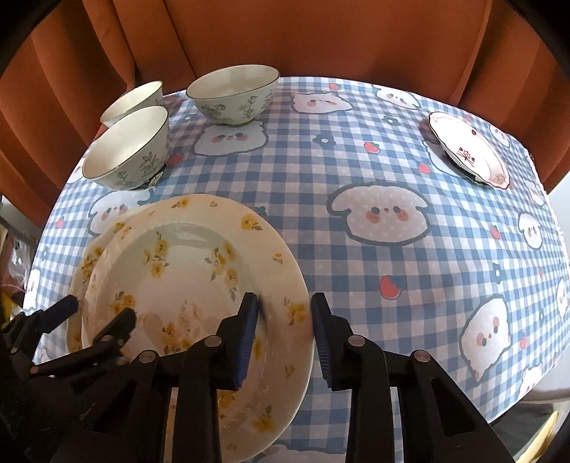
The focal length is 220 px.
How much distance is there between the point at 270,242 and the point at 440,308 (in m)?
0.174

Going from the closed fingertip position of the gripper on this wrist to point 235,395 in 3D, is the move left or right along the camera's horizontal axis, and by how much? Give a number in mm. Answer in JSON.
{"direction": "left", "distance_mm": 30}

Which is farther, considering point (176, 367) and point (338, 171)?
point (338, 171)

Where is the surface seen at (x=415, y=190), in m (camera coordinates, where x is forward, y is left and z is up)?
(0.223, -0.159, 0.065)

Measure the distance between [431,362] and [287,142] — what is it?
0.268 meters

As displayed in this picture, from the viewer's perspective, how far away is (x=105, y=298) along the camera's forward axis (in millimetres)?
129

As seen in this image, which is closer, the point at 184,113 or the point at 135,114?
the point at 135,114

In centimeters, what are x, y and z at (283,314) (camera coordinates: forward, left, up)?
(11.2, 0.0, -3.7)

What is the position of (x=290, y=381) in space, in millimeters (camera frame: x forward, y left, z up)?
(96, -4, -70)

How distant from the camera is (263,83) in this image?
249mm

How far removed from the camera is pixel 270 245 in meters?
0.127

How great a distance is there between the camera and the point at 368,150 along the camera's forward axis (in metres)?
0.252

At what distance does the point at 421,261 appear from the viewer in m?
0.186

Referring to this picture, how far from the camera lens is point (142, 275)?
0.473 feet

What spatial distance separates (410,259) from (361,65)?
0.392 meters

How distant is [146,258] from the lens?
0.469 ft

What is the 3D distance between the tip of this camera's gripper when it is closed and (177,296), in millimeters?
79

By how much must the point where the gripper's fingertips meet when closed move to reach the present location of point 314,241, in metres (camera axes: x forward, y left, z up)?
(0.069, -0.027, 0.039)

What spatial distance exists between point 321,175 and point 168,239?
0.170 meters

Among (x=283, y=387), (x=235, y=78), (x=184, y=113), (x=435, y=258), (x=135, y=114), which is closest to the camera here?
(x=283, y=387)

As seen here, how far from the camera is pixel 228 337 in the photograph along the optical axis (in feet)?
0.268

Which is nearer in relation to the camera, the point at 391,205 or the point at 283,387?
the point at 283,387

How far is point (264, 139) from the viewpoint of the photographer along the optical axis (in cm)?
26.2

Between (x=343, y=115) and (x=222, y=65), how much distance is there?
0.272 m

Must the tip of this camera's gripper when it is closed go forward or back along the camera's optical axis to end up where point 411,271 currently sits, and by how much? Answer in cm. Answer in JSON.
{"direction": "forward", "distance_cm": 5.3}

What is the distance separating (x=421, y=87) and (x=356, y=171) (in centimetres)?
34.7

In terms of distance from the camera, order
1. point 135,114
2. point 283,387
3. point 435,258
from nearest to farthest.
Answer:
point 283,387 < point 435,258 < point 135,114
